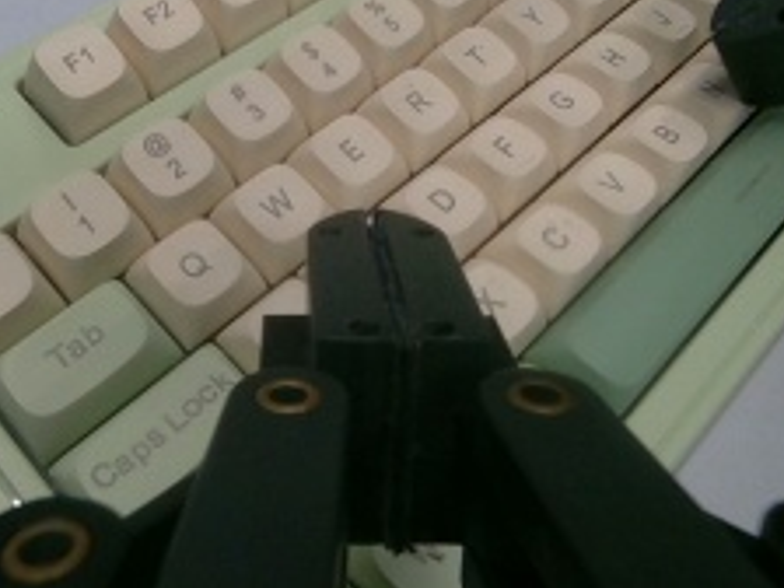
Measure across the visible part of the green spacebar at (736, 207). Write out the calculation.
Real span ≈ 1.7 cm
Endpoints: (701, 174), (769, 239)
Apparent span = √((769 − 701)² + (239 − 174)²) = 94 px
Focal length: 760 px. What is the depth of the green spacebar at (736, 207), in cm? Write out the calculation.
Distance = focal length × real span / apparent span = 760 × 1.7 / 94 = 13.7 cm
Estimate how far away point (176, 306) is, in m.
0.12
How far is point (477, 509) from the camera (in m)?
0.07
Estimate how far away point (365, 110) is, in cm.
15.1
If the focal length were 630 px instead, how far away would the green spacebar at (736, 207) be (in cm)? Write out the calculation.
Distance = focal length × real span / apparent span = 630 × 1.7 / 94 = 11.4 cm
